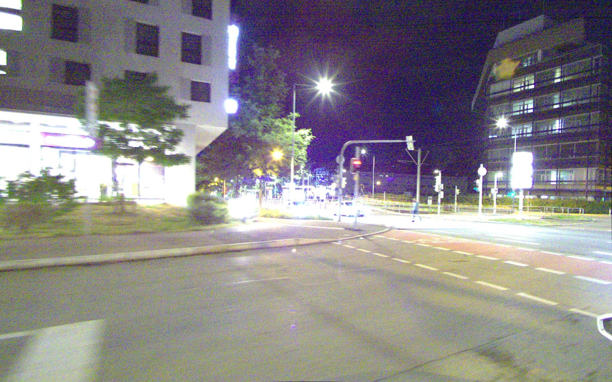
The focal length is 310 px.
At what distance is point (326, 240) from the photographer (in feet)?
32.3

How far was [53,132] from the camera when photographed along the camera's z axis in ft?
55.1

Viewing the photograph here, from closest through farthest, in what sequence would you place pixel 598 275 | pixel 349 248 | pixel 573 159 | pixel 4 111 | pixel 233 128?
1. pixel 598 275
2. pixel 349 248
3. pixel 4 111
4. pixel 233 128
5. pixel 573 159

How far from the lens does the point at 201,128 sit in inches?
861

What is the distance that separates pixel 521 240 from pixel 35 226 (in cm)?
1457

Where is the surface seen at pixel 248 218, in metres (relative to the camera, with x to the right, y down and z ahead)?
(-2.44, 1.01, 12.86)

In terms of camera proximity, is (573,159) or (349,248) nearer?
(349,248)

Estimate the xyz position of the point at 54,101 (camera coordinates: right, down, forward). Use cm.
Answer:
(-1359, -473, 1677)

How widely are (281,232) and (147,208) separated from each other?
811 centimetres

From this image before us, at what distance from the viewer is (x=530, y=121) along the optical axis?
5162 cm

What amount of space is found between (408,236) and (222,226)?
20.8 feet

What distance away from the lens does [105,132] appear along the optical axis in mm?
11659

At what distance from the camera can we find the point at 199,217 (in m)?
10.7

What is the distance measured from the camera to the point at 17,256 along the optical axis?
18.7 feet

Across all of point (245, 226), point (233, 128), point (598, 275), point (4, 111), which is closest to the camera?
point (598, 275)

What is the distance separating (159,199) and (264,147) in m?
13.3

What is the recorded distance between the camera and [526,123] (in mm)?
53712

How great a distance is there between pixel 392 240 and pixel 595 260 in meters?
4.93

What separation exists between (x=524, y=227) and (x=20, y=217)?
19885 millimetres

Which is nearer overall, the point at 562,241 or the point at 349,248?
the point at 349,248

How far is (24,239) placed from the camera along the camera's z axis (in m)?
6.91

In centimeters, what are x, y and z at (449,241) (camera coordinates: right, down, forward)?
(446, 147, 993)

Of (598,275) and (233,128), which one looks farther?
(233,128)
